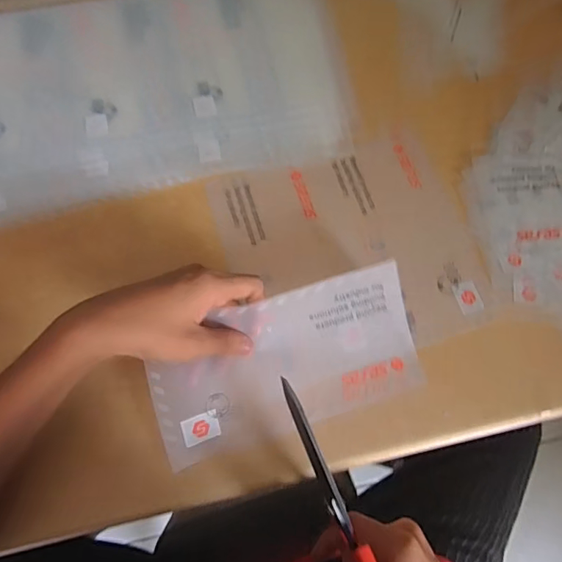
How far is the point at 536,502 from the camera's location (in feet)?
3.39

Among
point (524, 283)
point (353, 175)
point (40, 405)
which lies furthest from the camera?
point (353, 175)

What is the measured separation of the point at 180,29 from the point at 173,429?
1.385ft

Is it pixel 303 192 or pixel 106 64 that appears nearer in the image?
pixel 303 192

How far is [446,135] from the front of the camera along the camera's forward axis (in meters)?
0.43

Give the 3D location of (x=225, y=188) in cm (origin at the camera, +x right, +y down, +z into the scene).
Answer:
(-5.3, -9.1, 42.7)

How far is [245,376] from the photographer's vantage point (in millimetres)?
357

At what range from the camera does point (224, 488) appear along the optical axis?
35.0cm

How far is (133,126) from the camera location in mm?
447

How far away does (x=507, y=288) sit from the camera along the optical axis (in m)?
0.39

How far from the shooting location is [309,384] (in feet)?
1.19

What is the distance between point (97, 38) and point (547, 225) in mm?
510

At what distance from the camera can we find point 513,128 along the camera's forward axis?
43.6 centimetres

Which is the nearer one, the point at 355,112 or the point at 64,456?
the point at 64,456

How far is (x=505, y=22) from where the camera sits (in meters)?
0.48

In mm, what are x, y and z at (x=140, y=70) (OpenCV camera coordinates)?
(-150, -226, 467)

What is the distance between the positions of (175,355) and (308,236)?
0.17 m

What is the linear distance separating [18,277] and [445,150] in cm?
42.0

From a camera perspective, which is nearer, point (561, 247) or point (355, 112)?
point (561, 247)

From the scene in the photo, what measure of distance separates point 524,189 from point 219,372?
0.33 metres

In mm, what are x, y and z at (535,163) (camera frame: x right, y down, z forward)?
(254, -117, 423)

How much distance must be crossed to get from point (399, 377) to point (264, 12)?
42.4 centimetres

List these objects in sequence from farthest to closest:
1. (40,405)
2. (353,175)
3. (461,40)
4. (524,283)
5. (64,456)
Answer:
1. (461,40)
2. (353,175)
3. (524,283)
4. (64,456)
5. (40,405)
